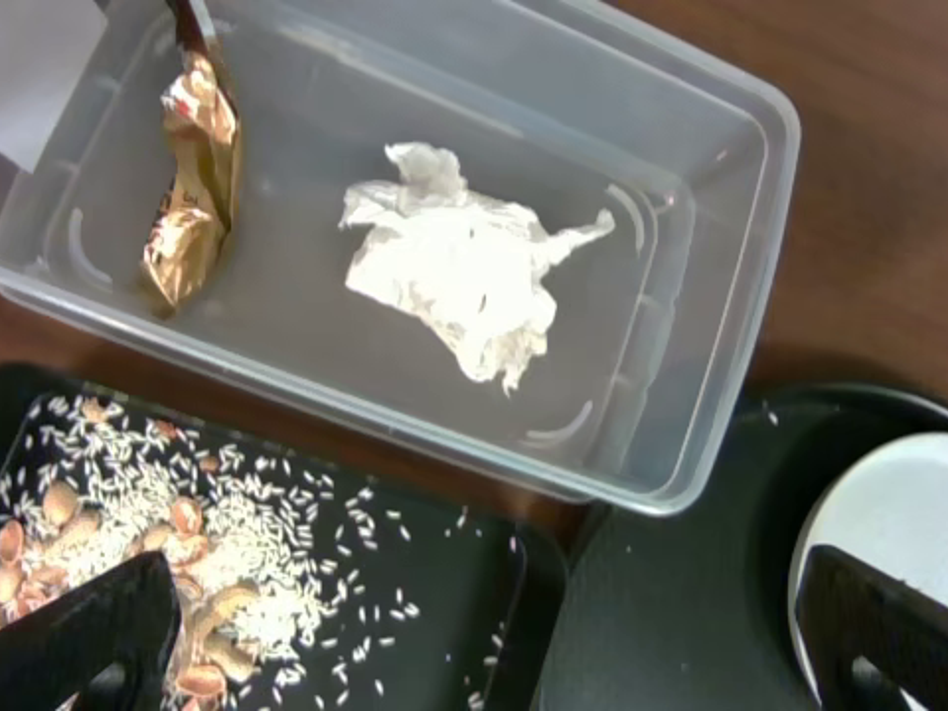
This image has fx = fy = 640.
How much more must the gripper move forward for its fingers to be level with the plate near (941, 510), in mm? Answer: Approx. 225 mm
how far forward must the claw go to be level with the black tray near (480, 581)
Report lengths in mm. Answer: Approx. 172 mm
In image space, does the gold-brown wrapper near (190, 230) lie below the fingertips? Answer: Nope
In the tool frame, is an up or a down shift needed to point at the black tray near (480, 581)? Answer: Down
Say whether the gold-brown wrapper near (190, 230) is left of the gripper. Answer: Yep
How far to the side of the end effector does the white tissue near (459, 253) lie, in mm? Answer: 15 mm to the left
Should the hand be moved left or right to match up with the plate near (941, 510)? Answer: Right
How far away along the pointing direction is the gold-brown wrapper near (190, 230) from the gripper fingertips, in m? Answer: Approx. 0.213 m
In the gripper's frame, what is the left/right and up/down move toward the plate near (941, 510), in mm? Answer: 263 mm to the right; 173 mm down
